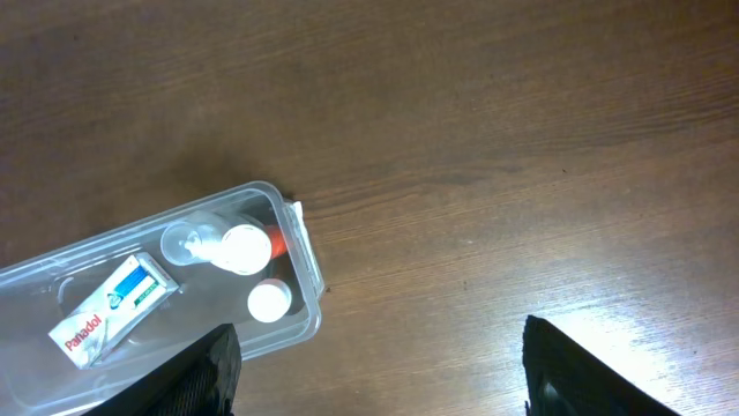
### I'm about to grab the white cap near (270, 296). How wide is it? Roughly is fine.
3 centimetres

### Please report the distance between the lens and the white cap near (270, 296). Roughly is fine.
28 centimetres

